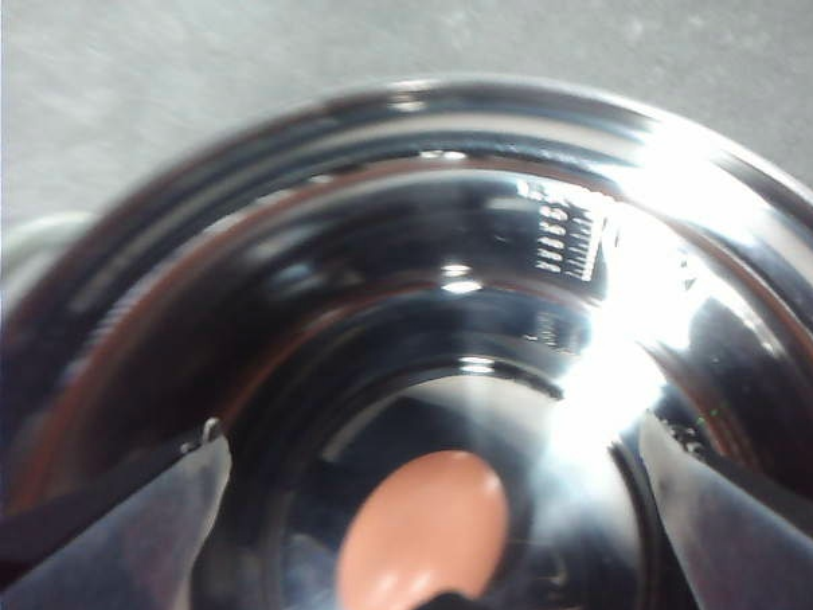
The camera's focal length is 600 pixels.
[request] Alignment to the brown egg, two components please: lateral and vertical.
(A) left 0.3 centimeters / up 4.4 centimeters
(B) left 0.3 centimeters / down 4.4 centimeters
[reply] B
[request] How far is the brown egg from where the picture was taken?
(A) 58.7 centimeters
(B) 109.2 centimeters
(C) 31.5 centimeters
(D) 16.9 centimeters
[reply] D
